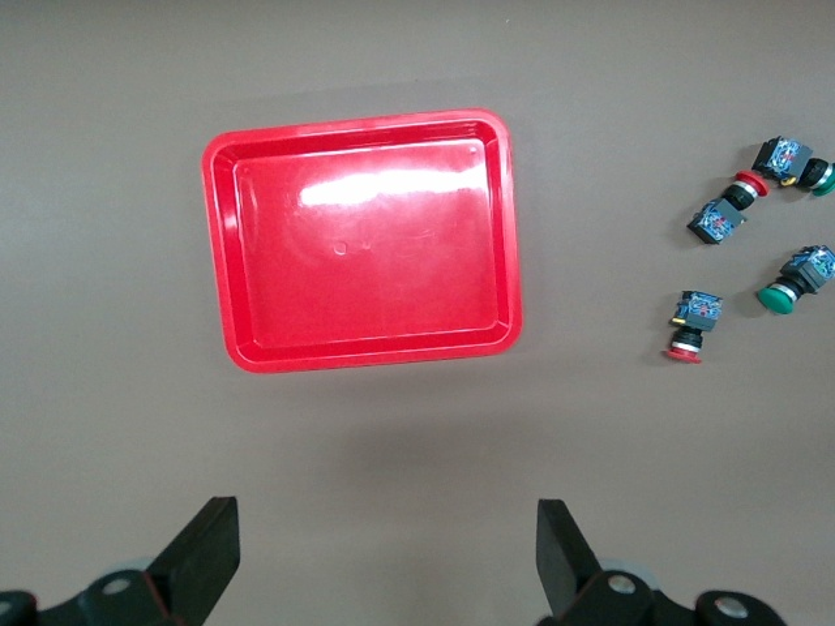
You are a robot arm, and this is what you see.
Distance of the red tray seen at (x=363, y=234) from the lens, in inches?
22.5 inches
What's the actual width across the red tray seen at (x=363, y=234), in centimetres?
32.8 centimetres
